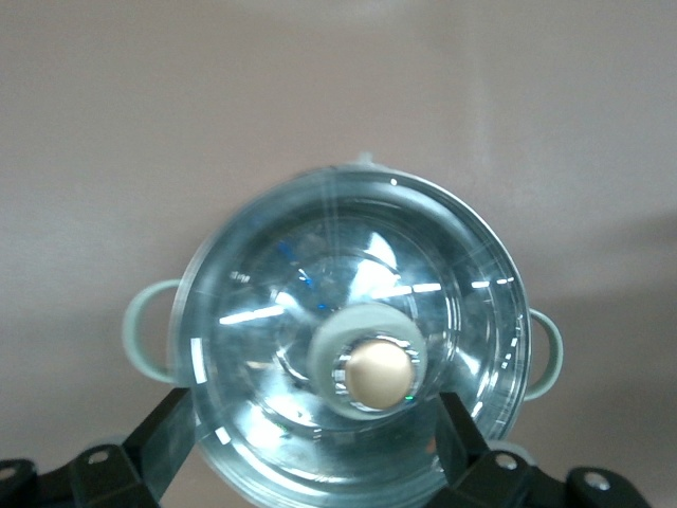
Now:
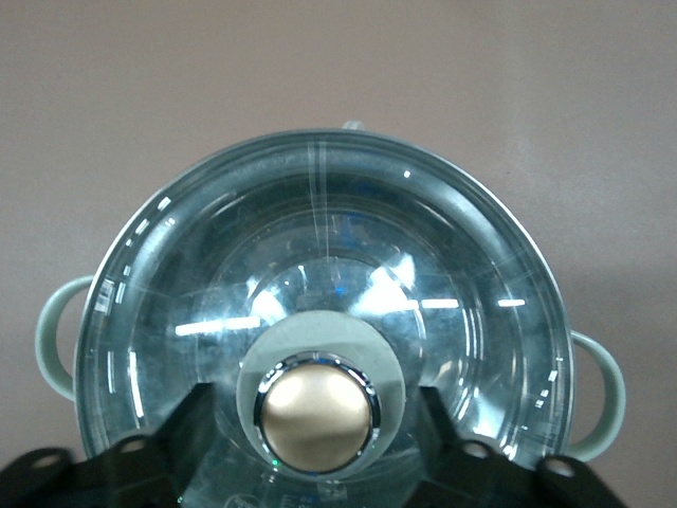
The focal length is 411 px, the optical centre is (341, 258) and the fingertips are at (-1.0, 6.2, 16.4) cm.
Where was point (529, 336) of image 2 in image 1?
[499, 310]
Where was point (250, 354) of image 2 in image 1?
[321, 335]
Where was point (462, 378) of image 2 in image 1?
[447, 341]
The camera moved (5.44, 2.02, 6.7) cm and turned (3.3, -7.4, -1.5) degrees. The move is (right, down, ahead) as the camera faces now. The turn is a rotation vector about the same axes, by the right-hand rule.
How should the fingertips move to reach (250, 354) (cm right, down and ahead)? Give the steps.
Match in image 1: (321, 335)
Lens distortion: small
With the camera's turn undone = (321, 335) rotated by (-3.3, 7.4, 1.5) degrees = (372, 360)
Parallax in x = 372 - 250 = 122 px
Pixels from centre = 372 - 341 = 31 px
Depth = (focal length × move right - pixels from centre × move ahead) / parallax = (411 × 5.44 - 31 × 6.7) / 122 = (2235.84 - 207.7) / 122 = 2028.14 / 122 = 16.6 cm
Right of the camera = (x - centre x) × depth / focal length = (250 - 341) × 16.6 / 411 = -3.7 cm
Down from the camera = (y - centre y) × depth / focal length = (354 - 258) × 16.6 / 411 = 3.9 cm
From the fingertips = (right, down, depth) - fingertips = (-3.7, 3.9, 16.6) - (-1.0, 6.2, 16.4) = (-2.7, -2.3, 0.2) cm
Between the fingers? no
